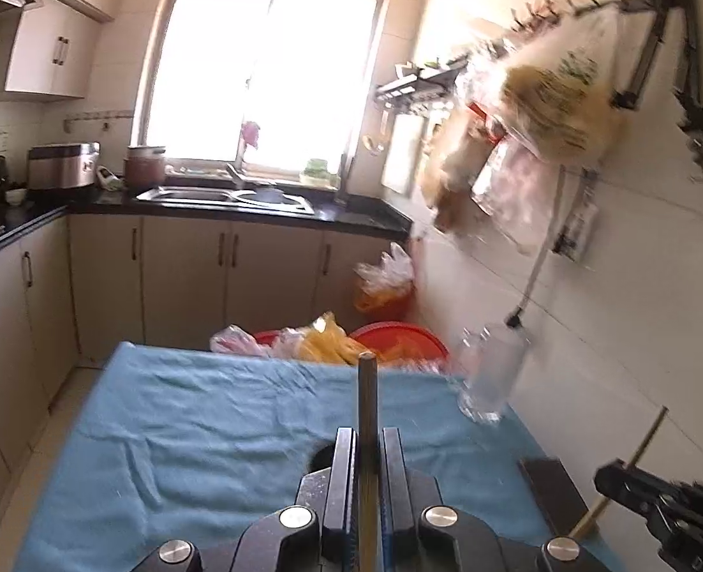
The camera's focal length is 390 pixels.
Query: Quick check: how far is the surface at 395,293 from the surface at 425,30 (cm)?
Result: 136.8 cm
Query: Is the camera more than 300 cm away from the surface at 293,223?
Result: no
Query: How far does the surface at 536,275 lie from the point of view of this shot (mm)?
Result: 803 mm
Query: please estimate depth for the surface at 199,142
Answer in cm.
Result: 191.0 cm
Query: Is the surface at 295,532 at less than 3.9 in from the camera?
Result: yes
